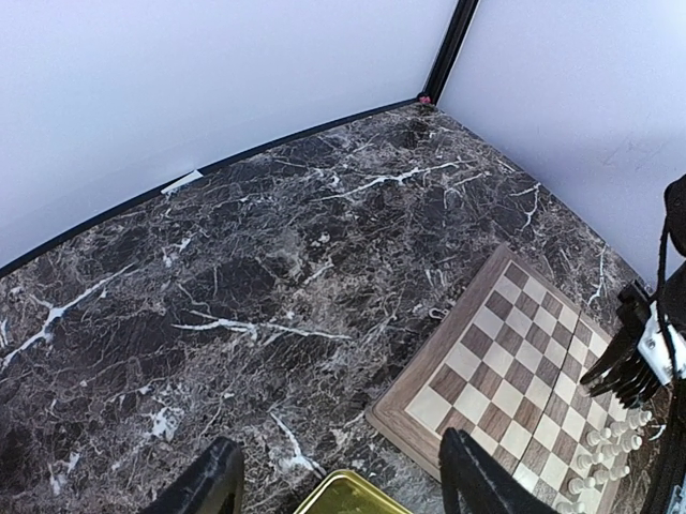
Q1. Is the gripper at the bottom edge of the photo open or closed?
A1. The gripper is open.

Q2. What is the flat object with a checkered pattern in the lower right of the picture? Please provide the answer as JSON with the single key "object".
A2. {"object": "chessboard"}

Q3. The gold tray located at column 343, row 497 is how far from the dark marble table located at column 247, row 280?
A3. 22.7 centimeters

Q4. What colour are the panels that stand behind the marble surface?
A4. The panels are white.

